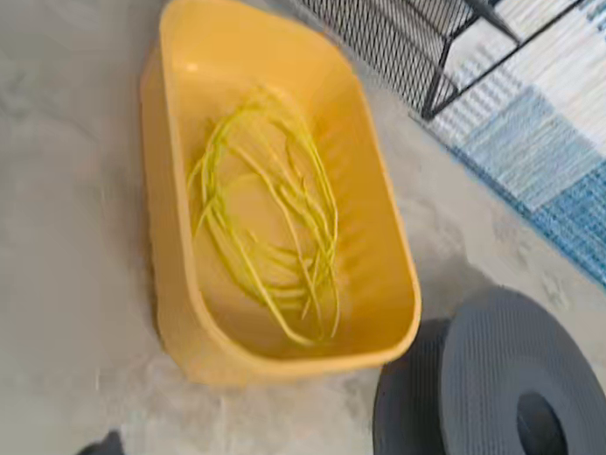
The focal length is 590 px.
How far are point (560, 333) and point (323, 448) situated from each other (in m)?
0.216

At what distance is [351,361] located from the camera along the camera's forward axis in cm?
33.9

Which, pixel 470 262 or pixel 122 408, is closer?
pixel 122 408

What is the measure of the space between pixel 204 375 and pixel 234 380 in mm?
19

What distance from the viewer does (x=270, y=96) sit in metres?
0.481

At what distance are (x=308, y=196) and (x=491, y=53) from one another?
262mm

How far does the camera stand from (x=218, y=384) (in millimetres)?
351

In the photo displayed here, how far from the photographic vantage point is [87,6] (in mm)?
427

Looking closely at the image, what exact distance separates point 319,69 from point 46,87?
0.189 meters

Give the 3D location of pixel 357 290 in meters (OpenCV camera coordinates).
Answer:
(0.041, 0.040, 0.432)

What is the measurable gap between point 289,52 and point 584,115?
0.336 m

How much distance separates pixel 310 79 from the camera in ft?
1.551

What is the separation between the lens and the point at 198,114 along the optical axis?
435mm

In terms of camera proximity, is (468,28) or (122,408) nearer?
(122,408)

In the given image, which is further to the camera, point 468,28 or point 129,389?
point 468,28

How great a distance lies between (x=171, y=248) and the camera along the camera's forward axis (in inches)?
12.81

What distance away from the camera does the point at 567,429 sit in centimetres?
42.2

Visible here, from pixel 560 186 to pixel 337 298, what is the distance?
0.380 m

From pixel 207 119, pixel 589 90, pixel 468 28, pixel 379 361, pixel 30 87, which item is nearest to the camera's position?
pixel 379 361

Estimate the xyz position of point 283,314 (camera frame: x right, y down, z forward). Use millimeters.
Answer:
(-10, 51, 402)

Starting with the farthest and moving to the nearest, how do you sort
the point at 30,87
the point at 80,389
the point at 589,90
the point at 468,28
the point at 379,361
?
the point at 589,90
the point at 468,28
the point at 30,87
the point at 379,361
the point at 80,389

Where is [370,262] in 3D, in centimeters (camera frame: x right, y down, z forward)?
(5.0, 2.1, 42.5)

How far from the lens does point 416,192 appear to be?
1.815ft
